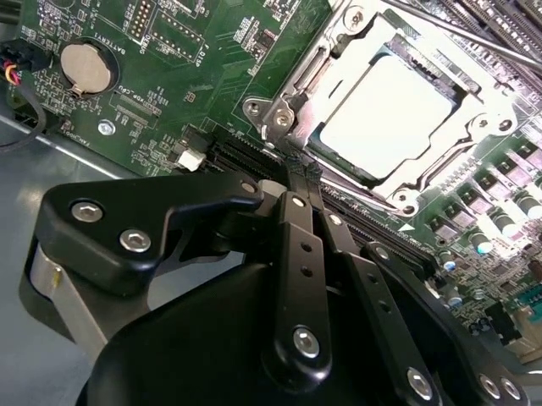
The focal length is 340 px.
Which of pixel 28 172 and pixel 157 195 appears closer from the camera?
pixel 157 195

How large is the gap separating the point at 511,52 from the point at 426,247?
102 mm

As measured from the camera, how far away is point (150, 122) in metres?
0.153

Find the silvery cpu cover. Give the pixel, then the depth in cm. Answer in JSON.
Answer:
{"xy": [439, 161], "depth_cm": 15.0}

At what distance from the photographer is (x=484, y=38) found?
124 millimetres

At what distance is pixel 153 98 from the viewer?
14.7 centimetres

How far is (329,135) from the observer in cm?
14.3

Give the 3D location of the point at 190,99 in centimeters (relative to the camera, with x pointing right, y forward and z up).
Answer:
(-3.4, 14.6, 4.4)

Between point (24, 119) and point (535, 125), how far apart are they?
0.729 feet

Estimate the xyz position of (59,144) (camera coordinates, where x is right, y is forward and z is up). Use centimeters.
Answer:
(-9.8, 15.6, 2.7)

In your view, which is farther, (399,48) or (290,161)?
(290,161)

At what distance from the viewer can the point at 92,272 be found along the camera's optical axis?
6.9 cm

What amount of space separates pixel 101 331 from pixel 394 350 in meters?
0.058

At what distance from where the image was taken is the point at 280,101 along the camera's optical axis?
139 millimetres

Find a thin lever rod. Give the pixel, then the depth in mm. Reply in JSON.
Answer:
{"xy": [474, 38], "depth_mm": 124}

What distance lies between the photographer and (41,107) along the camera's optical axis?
0.139 m

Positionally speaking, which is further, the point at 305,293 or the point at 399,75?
the point at 399,75

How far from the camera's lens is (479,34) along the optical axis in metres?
0.123

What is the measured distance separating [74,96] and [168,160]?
4.7 cm
